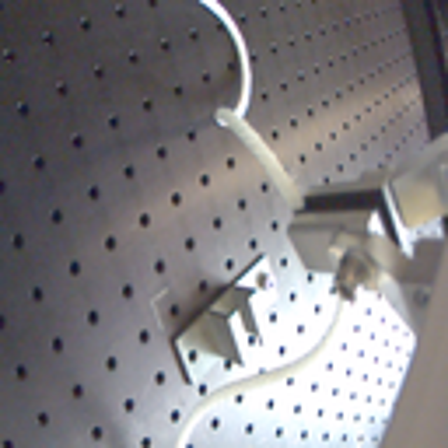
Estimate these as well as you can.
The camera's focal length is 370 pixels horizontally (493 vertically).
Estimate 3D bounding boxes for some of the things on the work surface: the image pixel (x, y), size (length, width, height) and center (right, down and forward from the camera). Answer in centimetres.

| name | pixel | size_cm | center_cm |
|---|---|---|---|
| metal bracket | [225, 330] | [8.8, 3.3, 3.0] | [1.1, 5.2, 25.0] |

